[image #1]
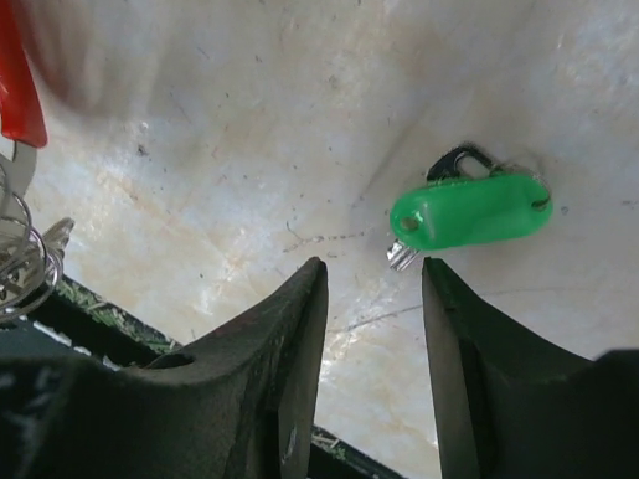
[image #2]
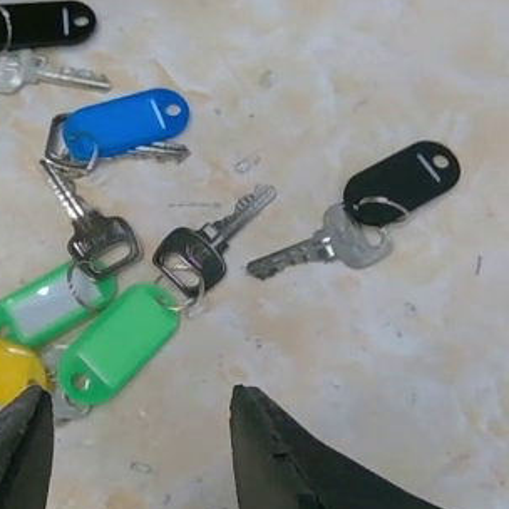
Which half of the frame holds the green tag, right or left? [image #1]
right
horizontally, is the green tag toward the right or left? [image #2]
left
